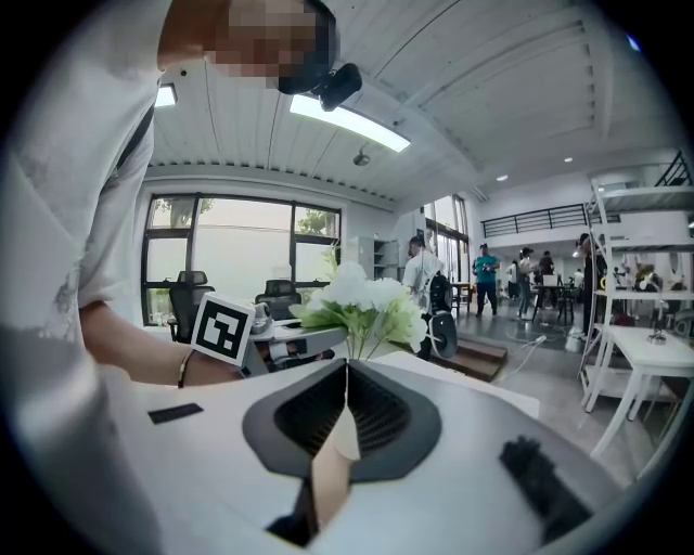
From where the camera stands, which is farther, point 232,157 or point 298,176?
point 298,176

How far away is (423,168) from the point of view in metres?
2.18

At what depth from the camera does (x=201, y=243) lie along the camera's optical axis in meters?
2.08

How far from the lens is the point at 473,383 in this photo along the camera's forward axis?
431 millimetres

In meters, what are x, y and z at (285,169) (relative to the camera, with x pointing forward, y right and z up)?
(2.226, -0.997, 1.725)

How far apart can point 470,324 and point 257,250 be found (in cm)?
421.6

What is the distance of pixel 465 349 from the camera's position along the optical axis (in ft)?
6.66

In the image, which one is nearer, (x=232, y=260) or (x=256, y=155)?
(x=256, y=155)

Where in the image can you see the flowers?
[362, 305]

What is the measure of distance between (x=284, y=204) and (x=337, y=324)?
10.040 ft

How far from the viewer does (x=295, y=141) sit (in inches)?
65.42

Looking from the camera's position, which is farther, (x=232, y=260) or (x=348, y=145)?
(x=232, y=260)

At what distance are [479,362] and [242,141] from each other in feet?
13.86

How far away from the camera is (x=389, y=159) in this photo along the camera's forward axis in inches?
80.86

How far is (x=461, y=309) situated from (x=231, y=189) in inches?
229.12

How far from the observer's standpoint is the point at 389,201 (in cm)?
331.5

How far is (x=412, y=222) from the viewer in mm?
3800

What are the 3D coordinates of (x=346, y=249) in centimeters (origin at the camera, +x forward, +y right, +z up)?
(293.4, -3.8, 51.4)
